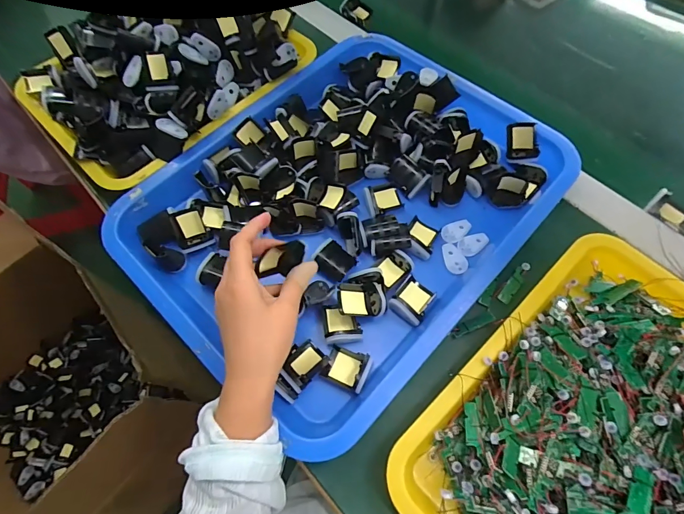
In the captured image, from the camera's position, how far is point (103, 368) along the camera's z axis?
0.98 metres

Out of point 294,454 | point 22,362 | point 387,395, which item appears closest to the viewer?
point 294,454

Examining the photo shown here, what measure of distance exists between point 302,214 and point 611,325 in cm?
31.8

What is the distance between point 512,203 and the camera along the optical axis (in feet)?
1.38

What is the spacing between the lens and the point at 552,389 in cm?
31.4

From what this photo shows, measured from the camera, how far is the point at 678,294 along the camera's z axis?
0.35 meters

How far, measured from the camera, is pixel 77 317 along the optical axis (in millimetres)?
1021

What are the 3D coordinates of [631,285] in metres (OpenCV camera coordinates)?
(0.283, 0.028, 0.364)

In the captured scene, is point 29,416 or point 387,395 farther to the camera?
point 29,416

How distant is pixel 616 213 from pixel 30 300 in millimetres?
1323

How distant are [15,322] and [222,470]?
3.420 ft

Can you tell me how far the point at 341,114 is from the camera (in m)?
0.46

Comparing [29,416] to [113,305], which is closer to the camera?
[113,305]

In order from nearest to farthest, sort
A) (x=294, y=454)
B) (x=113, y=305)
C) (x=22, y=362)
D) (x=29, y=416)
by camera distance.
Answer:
(x=294, y=454)
(x=113, y=305)
(x=29, y=416)
(x=22, y=362)

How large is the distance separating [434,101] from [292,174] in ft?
0.66

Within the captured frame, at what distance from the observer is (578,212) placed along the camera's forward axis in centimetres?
43.0

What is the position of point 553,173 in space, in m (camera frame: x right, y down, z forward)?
(0.235, -0.094, 0.414)

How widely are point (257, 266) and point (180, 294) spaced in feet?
0.38

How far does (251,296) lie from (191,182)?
213 millimetres

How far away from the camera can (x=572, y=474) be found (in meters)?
0.28

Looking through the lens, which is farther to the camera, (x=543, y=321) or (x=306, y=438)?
(x=543, y=321)

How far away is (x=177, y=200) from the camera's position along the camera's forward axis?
1.401 ft

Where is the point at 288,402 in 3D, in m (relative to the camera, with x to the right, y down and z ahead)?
(-0.048, 0.130, 0.336)
